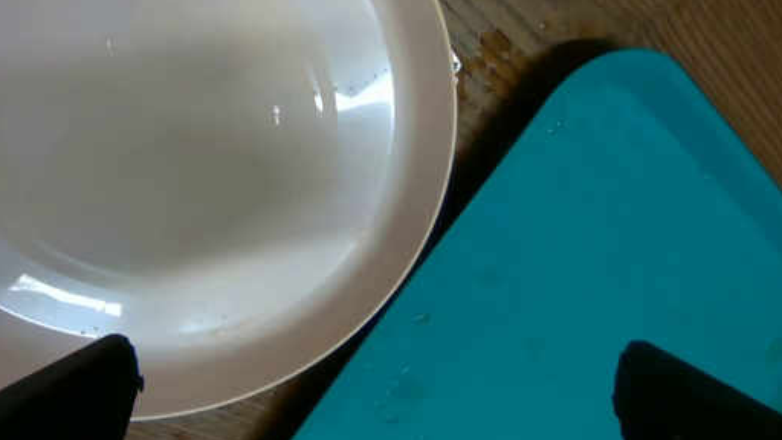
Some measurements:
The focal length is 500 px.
| forward distance from the jaw tips along the gripper's axis to the tray at (619, 262) (inches) | 5.5 |
| the tray at (619, 262) sideways distance from gripper (inches; use signs: + is right) | 4.9 |
